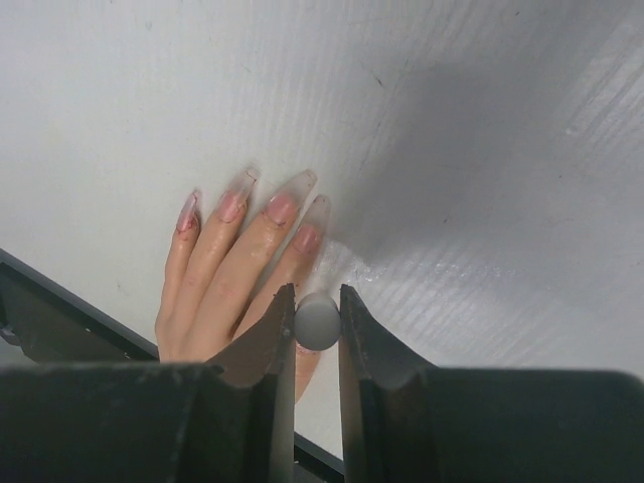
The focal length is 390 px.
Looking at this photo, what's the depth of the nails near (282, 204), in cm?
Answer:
about 14.8 centimeters
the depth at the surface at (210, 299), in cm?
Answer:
about 17.3 centimeters
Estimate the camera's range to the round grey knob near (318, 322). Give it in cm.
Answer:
about 12.2 centimeters
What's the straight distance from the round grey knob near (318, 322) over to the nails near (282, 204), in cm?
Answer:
about 4.9 centimeters
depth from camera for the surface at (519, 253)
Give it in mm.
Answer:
about 127 millimeters
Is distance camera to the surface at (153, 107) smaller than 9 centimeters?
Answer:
no
